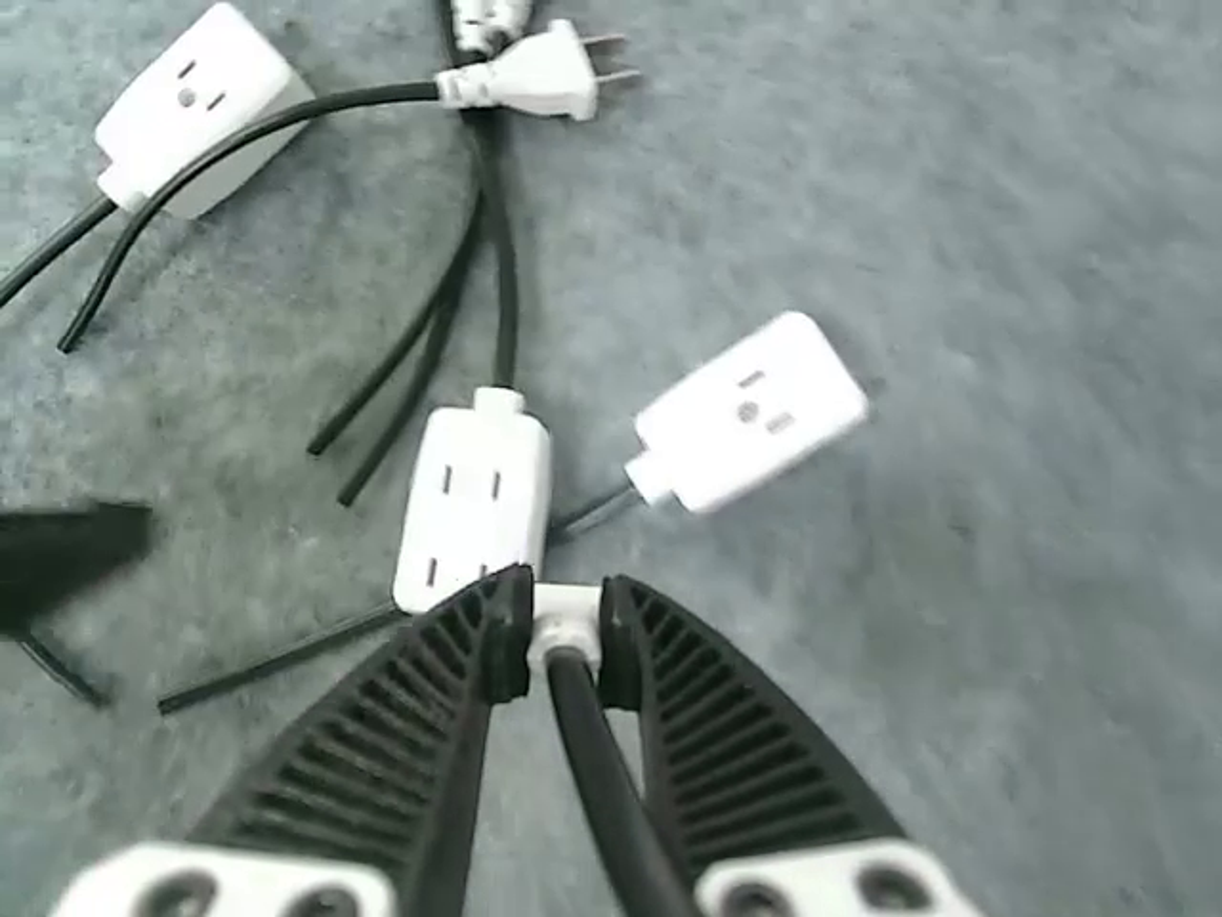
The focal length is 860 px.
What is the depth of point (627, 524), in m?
0.23
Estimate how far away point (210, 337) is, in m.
0.24
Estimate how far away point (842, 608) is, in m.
0.22
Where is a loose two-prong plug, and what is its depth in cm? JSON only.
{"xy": [547, 77], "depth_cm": 23.2}
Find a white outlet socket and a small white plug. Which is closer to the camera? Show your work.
White outlet socket: pixel (474, 503), depth ≈ 20.3 cm
Small white plug: pixel (554, 621), depth ≈ 12.7 cm
Comparison: 12.7 < 20.3
Closer to the camera: small white plug
